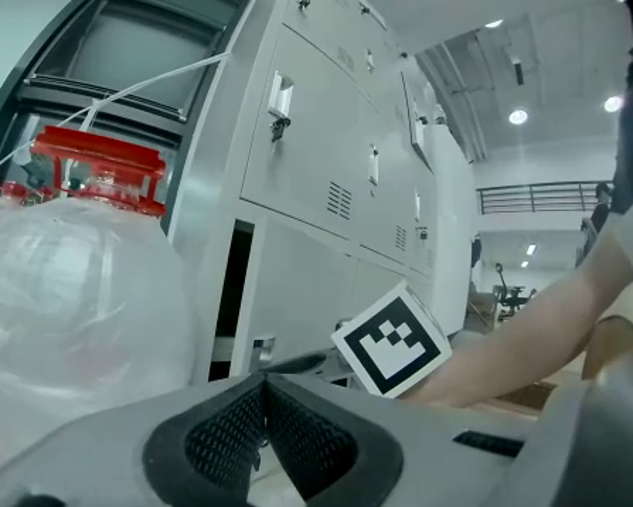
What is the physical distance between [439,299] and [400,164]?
1.936ft

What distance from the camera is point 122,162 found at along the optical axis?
0.347 feet

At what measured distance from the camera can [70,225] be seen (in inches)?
3.42

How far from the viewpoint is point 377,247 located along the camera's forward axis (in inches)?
21.28

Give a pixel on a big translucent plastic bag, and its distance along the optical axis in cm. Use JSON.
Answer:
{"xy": [70, 315], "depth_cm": 6.9}

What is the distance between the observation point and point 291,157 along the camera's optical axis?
350 millimetres

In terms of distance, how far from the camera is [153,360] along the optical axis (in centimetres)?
11.8

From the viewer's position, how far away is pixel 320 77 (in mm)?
421

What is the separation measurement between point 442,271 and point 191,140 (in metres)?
1.251

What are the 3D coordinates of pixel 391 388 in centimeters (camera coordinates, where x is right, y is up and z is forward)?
(5.8, -9.4, 13.8)

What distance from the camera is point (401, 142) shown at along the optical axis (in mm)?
690

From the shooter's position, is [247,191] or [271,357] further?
[247,191]

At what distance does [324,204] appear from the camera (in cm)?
40.6

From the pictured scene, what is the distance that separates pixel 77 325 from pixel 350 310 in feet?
1.479

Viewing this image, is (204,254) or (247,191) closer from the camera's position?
(204,254)

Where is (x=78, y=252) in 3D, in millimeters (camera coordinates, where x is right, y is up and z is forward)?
(-152, 3, 85)

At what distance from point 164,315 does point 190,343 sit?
0.050m

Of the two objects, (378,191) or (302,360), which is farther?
(378,191)
